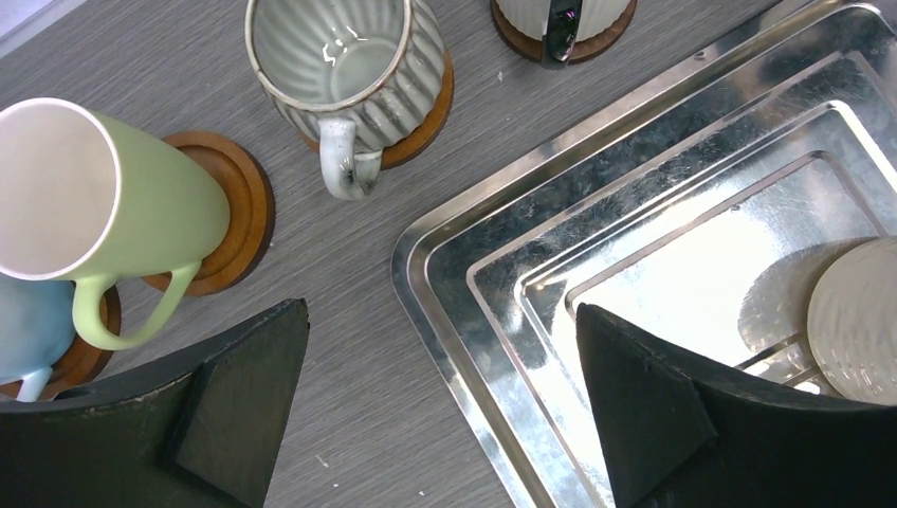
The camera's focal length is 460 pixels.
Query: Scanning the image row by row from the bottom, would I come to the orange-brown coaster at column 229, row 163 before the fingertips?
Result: no
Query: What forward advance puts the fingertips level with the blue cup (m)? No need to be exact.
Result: 0.07
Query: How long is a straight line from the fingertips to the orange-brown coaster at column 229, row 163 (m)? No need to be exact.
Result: 0.22
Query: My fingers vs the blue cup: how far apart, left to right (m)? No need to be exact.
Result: left by 0.25
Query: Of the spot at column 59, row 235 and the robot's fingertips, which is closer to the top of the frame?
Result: the spot at column 59, row 235
